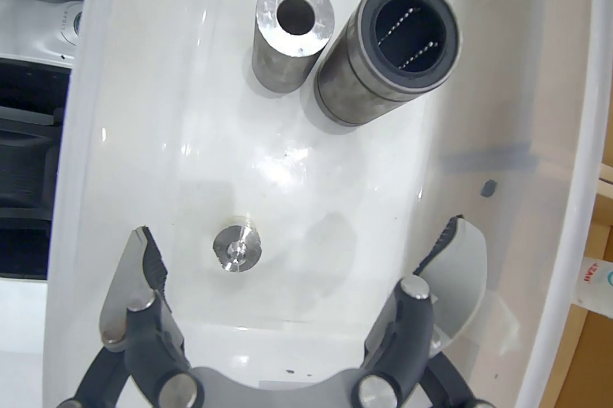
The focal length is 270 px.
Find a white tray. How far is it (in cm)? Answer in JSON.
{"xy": [577, 154], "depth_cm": 10.3}
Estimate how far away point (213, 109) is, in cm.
17.0
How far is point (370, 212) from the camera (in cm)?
19.5
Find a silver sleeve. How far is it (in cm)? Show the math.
Location: (292, 30)
Edge pixels: (254, 32), (330, 37)
Apparent size = sqrt((330 - 254)^2 + (37 - 32)^2) = 76 px
Physical size: about 3.7 cm
Depth = focal length * physical size / apparent size = 270 * 3.7 / 76 = 13.1 cm
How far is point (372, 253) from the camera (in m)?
0.20
